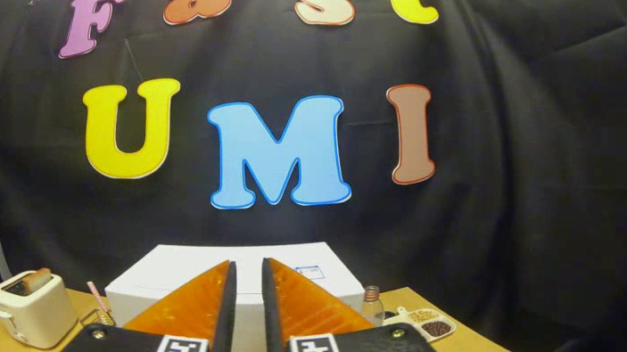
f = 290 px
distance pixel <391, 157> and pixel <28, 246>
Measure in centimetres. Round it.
116
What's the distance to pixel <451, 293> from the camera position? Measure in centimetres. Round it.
78
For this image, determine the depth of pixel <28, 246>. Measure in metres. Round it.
0.58
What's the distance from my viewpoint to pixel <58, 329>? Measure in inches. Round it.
14
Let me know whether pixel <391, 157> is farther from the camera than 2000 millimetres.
No
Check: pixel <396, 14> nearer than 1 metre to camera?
Yes
